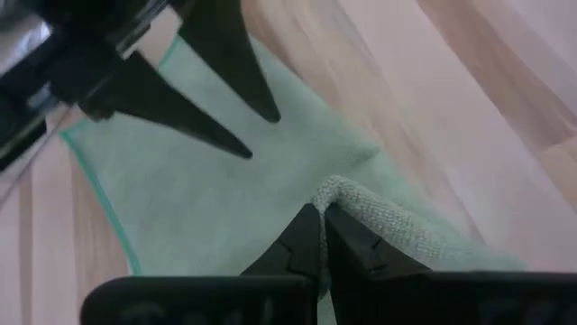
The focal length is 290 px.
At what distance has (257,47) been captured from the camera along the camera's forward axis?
0.771 ft

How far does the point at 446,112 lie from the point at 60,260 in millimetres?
303

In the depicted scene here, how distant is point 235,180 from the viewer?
205 mm

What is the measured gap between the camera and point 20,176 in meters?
0.274

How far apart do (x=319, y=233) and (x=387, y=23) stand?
18.4 cm

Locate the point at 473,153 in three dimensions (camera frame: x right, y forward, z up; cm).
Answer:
(10.5, 16.5, 0.6)

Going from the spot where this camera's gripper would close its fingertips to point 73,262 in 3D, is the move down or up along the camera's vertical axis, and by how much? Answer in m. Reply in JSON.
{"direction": "down", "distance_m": 0.058}

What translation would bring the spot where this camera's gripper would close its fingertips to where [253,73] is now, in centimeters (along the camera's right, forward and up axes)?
(-2.9, 4.4, 6.6)

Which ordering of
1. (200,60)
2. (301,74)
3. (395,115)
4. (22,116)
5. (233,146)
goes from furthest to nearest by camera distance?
(200,60) → (301,74) → (395,115) → (233,146) → (22,116)

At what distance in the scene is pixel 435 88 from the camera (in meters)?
0.182

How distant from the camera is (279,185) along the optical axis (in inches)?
7.64

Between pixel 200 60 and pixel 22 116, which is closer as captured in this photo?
pixel 22 116

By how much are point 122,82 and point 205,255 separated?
4.87 inches

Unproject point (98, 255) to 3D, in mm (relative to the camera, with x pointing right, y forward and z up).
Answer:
(-145, 220, -70)

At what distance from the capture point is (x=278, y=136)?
0.205m

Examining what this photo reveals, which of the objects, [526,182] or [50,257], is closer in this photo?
[526,182]

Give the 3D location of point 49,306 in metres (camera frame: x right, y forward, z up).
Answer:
(-0.182, 0.220, -0.108)

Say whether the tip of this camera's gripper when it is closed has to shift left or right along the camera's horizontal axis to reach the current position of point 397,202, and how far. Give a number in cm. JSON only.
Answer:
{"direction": "right", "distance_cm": 5.2}

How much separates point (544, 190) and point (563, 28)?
10.0cm

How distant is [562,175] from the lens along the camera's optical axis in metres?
0.149

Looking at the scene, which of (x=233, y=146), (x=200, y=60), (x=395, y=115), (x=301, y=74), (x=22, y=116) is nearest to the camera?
(x=22, y=116)

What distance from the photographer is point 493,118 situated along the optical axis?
16.7cm

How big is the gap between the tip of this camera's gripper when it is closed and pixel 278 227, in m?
0.082

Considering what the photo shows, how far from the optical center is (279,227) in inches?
7.32

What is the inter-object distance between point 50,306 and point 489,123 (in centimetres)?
32.9
